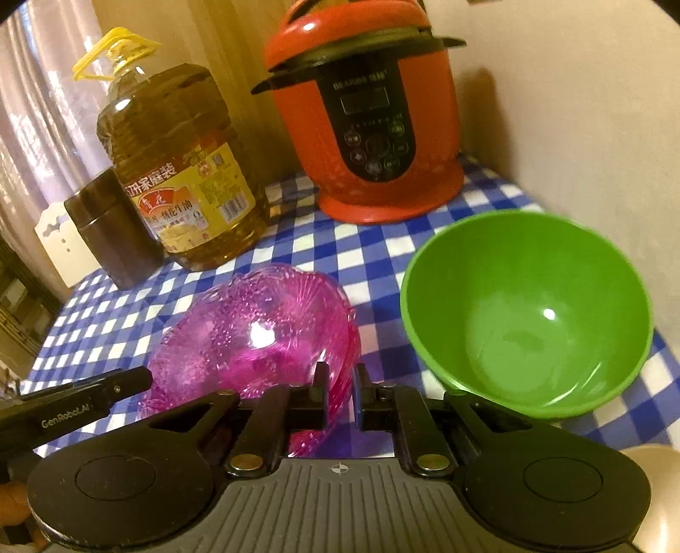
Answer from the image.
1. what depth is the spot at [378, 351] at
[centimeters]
24.5 cm
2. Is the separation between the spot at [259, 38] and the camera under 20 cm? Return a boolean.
False
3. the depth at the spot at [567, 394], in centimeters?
15.5 cm
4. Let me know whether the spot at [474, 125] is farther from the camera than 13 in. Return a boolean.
True
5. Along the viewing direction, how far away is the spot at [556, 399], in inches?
6.3 in
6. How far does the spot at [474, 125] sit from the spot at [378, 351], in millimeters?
385 mm
